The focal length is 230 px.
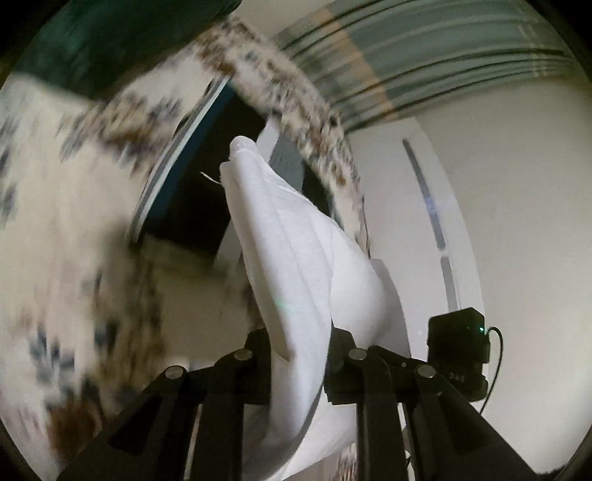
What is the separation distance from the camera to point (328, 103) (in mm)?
1259

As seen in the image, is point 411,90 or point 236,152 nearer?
point 236,152

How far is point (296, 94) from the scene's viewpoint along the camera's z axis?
77.3 centimetres

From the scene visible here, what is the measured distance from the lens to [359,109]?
50.44 inches

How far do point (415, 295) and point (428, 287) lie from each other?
0.071 m

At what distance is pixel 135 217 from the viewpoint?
0.189 meters

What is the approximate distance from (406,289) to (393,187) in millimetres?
557

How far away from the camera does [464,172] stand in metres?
0.931

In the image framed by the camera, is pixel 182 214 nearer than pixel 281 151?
Yes

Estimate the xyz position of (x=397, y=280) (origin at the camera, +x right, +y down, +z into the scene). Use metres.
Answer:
(0.455, 0.137, 0.965)

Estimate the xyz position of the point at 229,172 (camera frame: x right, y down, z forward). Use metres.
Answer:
(-0.032, -0.036, 0.096)

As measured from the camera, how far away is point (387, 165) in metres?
1.182

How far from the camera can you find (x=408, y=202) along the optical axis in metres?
1.056

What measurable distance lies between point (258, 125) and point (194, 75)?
0.314 m

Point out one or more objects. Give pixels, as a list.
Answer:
- folded white garment (296, 266)
- floral blanket (56, 222)
- striped curtain (407, 59)

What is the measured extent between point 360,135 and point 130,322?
62.18 inches

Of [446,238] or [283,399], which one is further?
[446,238]

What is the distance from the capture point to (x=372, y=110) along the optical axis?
1270 millimetres
